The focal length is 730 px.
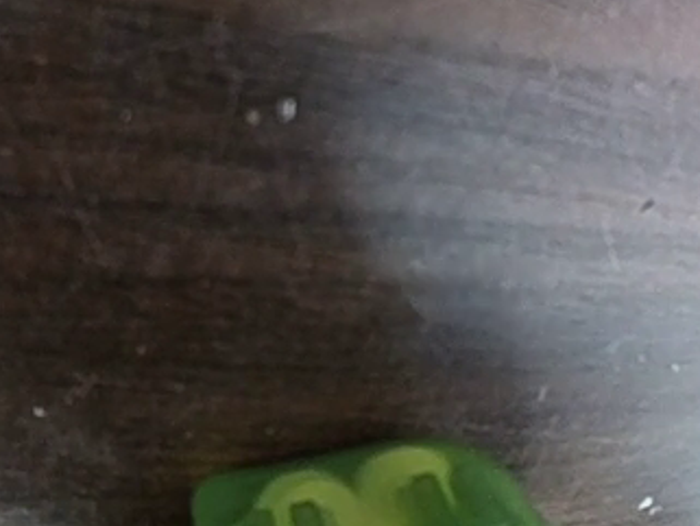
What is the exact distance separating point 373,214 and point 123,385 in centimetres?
3.1

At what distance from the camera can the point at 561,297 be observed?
0.09 meters

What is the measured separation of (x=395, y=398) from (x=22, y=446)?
4.4cm

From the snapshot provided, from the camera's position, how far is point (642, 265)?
0.09 metres

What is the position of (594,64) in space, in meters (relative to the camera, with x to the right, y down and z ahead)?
(0.025, -0.020, 0.071)

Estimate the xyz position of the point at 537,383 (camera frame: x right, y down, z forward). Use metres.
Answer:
(0.025, 0.016, 0.096)

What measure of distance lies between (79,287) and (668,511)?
129 millimetres

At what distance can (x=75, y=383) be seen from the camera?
0.07m

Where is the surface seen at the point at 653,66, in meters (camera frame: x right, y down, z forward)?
(0.033, -0.021, 0.074)

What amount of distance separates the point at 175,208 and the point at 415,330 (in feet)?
0.10

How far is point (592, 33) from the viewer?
0.225 feet

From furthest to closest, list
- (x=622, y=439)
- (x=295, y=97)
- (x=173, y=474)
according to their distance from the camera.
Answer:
(x=622, y=439) → (x=173, y=474) → (x=295, y=97)

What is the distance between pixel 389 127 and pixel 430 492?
1.65 inches

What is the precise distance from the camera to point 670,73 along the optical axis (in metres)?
0.07

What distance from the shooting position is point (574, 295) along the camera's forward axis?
89 millimetres

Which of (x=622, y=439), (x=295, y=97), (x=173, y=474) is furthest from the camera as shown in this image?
(x=622, y=439)

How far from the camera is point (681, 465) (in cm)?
12.9

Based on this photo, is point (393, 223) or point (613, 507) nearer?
point (393, 223)

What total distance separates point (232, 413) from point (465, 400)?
0.101 ft

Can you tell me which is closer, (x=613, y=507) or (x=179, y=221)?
(x=179, y=221)

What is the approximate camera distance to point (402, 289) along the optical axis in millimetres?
78

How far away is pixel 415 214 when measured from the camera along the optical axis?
73mm
